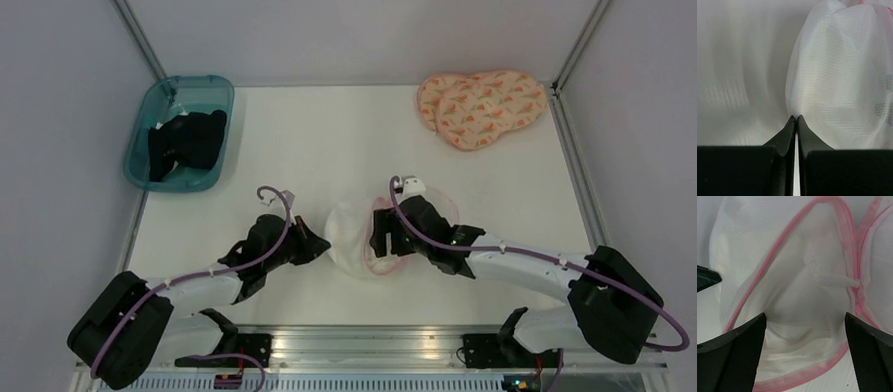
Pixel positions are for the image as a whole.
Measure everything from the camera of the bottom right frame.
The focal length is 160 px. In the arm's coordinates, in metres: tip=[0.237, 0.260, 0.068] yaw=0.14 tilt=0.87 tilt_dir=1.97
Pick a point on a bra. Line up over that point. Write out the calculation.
Bra: at (807, 294)
Spot straight below the gripper: (807, 315)
Gap right in the image ≈ 0.001 m
Gap up in the image ≈ 0.020 m
Image right, in the arm's axes = (cos(yaw), sin(yaw)) = (cos(0.14), sin(0.14)) = (0.990, 0.140)
Image up, in the arm's axes = (-sin(yaw), cos(yaw)) = (-0.140, 0.990)
Move = gap right × image right + gap up × image up = 0.001 × (0.990, 0.140) + 0.020 × (-0.140, 0.990) = (-0.002, 0.020) m
Goal = tip + move = (0.237, 0.260) + (-0.002, 0.020) = (0.235, 0.280) m
Distance to move = √((-0.002)² + 0.020²) = 0.02010 m
Already lined up (within 0.02 m)? 0.02010 ≥ 0.02, so no
